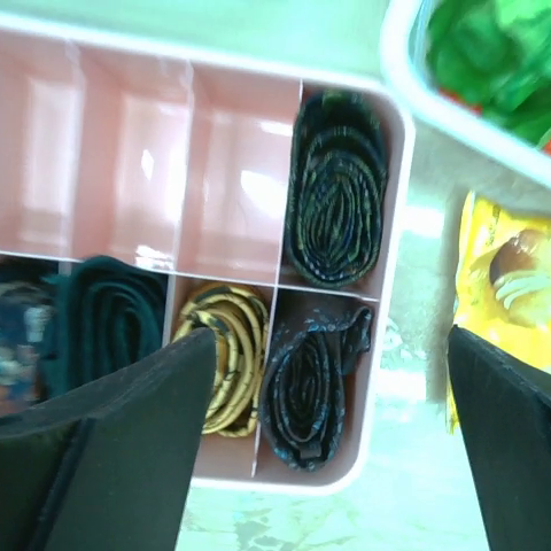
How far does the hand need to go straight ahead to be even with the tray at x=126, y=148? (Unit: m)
0.186
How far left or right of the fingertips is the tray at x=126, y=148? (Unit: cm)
14.2 to the left
